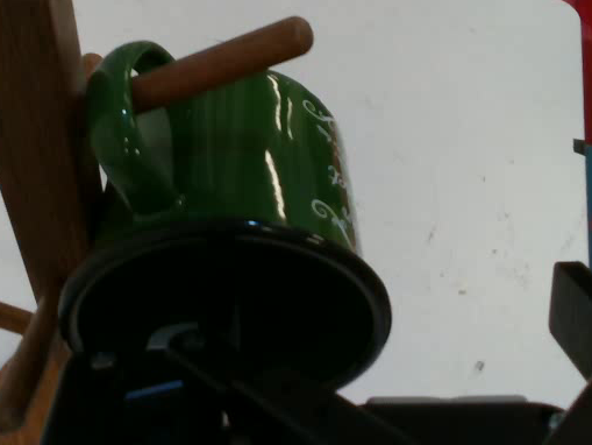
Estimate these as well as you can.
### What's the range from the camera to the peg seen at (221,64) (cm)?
I'd say 16.0cm.

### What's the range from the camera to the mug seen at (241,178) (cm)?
I'd say 17.8cm.

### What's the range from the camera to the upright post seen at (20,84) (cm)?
I'd say 15.6cm.

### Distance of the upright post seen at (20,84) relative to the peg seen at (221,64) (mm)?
45mm

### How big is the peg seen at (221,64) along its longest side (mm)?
About 45mm, I think.

